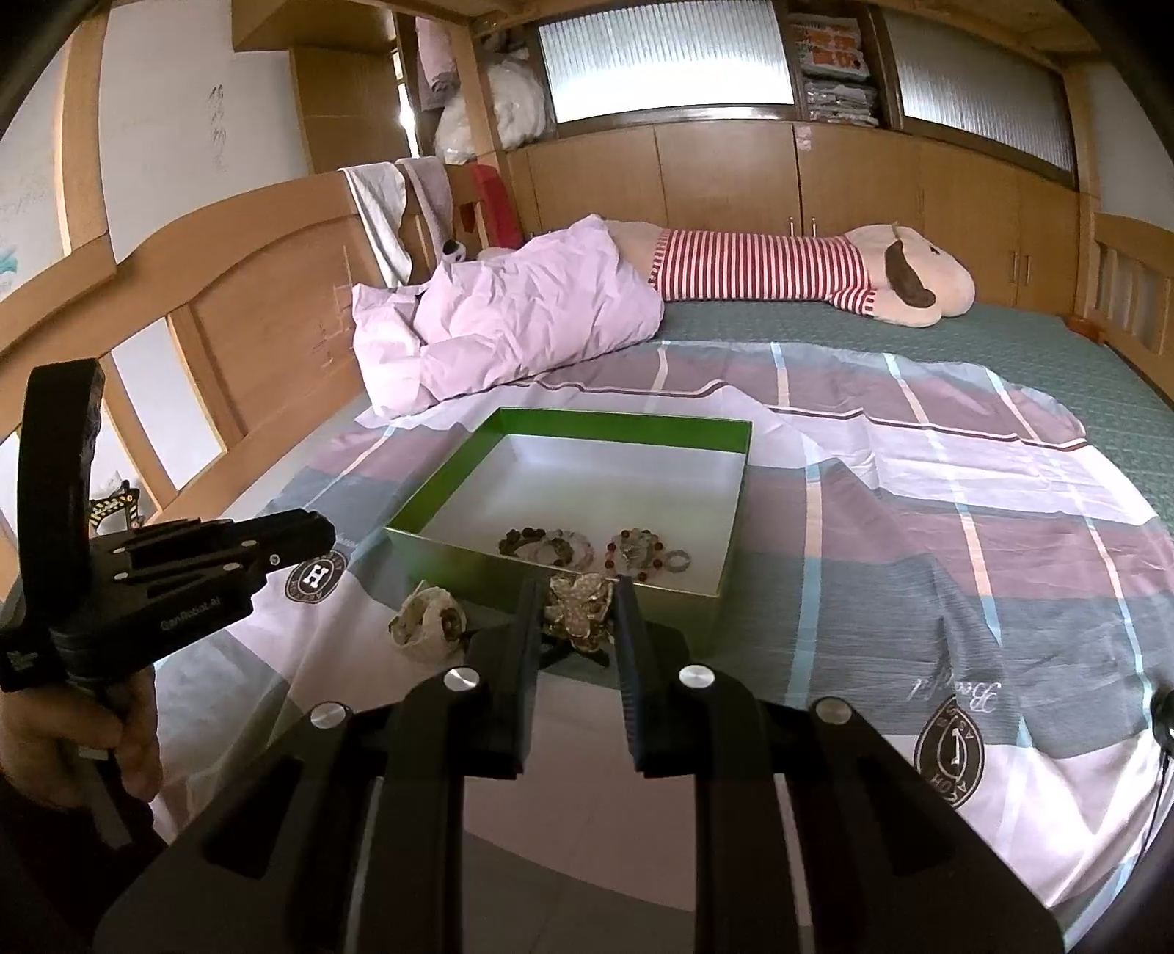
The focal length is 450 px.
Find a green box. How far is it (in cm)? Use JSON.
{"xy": [609, 455], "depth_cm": 47.3}
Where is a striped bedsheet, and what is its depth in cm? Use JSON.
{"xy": [943, 561], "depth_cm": 29.4}
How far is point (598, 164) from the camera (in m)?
1.054
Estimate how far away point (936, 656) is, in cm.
23.1
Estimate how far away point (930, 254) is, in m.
0.706
